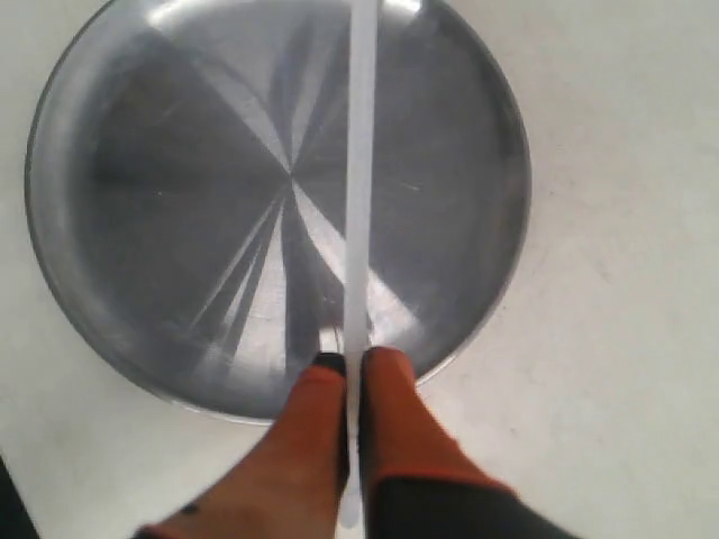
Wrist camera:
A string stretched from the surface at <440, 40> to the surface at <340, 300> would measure 6.2 in.
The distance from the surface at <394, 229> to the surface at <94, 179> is 6.4 in.
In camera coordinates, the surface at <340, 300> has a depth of 11.7 in.
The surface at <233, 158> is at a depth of 12.0 in.
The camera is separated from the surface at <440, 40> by 12.4 in.
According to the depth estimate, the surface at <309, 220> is 12.0 in from the camera.
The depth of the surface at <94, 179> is 11.6 in.
